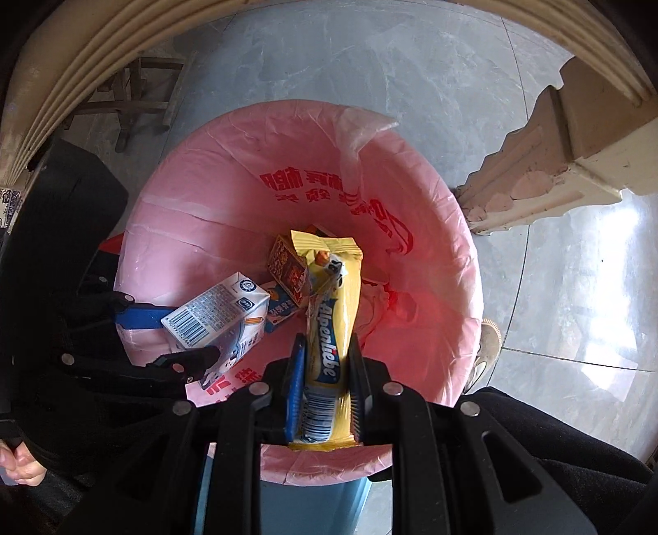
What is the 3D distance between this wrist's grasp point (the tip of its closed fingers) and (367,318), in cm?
17.5

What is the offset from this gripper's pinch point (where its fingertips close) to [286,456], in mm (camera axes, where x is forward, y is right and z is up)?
(25, -31, -99)

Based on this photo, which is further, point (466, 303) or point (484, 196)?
point (484, 196)

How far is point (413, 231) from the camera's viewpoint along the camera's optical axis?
0.159m

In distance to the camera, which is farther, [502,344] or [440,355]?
[502,344]

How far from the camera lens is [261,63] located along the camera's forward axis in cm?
41.3

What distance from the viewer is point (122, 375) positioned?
7.9cm

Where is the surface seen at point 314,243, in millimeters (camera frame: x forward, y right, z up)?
(121, -5, 16)

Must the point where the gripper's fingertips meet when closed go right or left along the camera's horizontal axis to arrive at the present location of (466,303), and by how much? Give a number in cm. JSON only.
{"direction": "right", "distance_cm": 6.6}

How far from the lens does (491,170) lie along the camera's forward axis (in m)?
0.203

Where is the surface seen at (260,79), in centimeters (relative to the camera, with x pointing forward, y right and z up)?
(41.5, -14.3, 43.2)

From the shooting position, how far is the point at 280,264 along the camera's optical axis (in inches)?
13.73

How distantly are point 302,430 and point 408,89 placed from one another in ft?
1.695

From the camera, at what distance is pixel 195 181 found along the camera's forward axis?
0.559 ft

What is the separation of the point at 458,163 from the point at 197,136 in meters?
0.386

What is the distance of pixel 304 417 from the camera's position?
0.095 m

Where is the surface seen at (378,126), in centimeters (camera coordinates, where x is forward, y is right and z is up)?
(10.9, 2.7, 7.5)

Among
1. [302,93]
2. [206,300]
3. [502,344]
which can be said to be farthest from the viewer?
[302,93]

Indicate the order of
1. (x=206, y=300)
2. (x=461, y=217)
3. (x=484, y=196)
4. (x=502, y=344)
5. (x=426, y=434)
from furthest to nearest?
1. (x=502, y=344)
2. (x=484, y=196)
3. (x=206, y=300)
4. (x=461, y=217)
5. (x=426, y=434)

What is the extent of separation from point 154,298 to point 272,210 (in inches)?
6.09

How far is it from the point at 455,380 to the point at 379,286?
0.190 meters

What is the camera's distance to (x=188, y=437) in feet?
0.165

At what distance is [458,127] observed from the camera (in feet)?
1.127

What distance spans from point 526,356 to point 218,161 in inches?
20.57

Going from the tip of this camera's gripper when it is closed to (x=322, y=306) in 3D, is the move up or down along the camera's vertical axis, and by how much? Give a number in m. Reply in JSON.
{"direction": "up", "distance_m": 0.024}

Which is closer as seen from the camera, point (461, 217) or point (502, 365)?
point (461, 217)

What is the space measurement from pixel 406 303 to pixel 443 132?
1.055 feet
